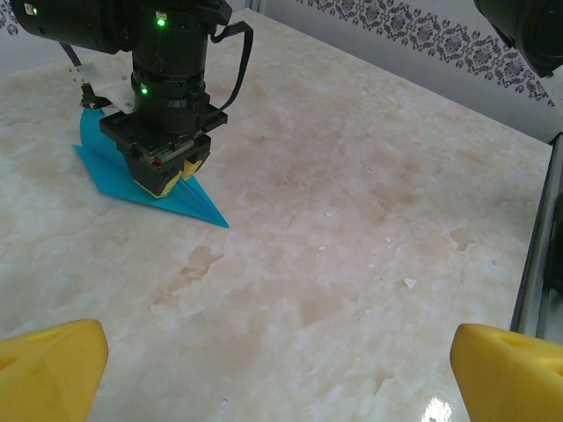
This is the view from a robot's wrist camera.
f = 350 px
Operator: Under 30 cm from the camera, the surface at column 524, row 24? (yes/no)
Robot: yes
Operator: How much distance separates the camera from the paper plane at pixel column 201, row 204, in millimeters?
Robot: 366 mm
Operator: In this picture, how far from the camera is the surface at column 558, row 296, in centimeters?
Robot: 37.6 cm
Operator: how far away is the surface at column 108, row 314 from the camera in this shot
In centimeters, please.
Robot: 28.9 cm
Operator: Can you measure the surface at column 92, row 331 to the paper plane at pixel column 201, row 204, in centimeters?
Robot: 28.1 cm
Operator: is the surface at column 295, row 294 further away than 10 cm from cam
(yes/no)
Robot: yes
